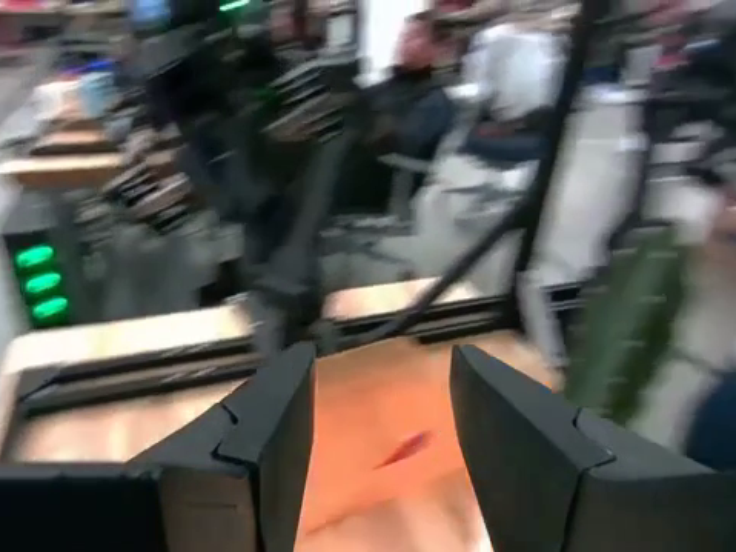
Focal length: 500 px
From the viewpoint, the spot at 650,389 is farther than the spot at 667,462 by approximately 32.6cm.
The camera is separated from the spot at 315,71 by 40.8cm.
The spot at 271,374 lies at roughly 8.7cm from the camera.
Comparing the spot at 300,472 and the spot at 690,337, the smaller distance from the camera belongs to the spot at 300,472.
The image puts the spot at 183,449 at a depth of 6.1cm.
